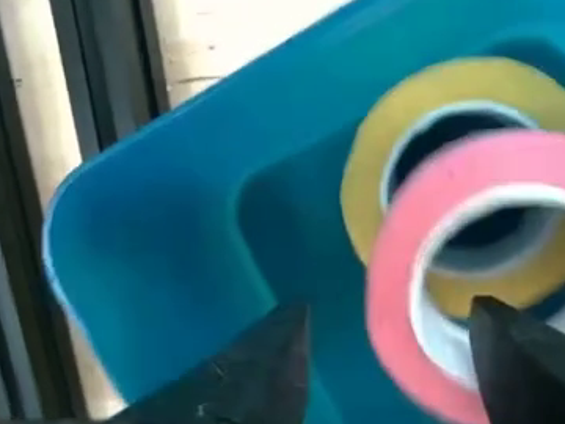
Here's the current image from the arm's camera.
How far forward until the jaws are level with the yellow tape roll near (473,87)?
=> Roughly 2.3 cm
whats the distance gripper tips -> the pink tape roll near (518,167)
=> Roughly 4.2 cm
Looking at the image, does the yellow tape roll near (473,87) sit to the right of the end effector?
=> Yes
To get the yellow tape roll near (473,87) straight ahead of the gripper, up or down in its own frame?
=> Up
